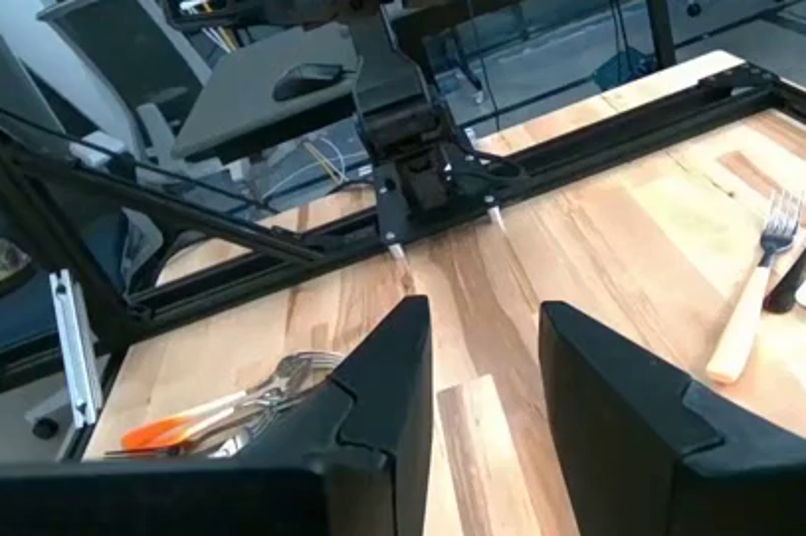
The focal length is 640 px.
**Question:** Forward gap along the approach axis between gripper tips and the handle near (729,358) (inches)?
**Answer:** 10.2in along the approach axis.

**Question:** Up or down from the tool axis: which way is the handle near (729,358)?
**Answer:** It's down in the gripper's frame.

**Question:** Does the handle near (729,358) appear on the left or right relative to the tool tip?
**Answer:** For the handle near (729,358), it's right.

